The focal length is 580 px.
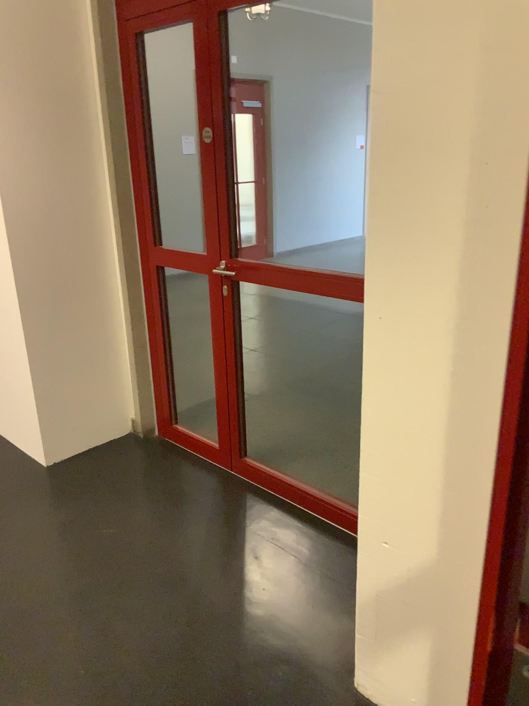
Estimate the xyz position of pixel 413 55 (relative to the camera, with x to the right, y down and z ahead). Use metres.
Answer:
(0.29, -0.57, 1.15)

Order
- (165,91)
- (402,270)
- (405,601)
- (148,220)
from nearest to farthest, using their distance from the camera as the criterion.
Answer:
(402,270)
(405,601)
(148,220)
(165,91)

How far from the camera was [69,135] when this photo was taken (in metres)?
2.80

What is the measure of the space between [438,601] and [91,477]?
6.51 feet

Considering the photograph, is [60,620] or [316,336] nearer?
[60,620]

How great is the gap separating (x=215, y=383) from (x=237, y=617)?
1097 millimetres

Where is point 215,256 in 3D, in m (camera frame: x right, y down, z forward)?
(-0.22, -0.40, 2.62)

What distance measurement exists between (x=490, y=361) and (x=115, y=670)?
4.91ft

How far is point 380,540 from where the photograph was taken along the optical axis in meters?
1.53

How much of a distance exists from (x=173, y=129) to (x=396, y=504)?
104 inches

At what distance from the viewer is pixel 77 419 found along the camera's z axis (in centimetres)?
316

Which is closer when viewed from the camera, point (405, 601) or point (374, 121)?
point (374, 121)

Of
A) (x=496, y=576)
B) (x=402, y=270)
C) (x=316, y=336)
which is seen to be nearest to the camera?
(x=496, y=576)

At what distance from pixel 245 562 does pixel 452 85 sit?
185cm

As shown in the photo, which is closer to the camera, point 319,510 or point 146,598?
point 146,598

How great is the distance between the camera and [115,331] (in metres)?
3.21

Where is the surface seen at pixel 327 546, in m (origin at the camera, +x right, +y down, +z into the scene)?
(0.26, 0.81, 2.37)

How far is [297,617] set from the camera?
2.02 metres

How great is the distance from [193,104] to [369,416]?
2357 millimetres

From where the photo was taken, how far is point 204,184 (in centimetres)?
262

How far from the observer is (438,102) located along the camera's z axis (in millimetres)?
1133

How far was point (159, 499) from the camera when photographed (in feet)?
9.00

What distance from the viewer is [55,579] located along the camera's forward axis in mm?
2232
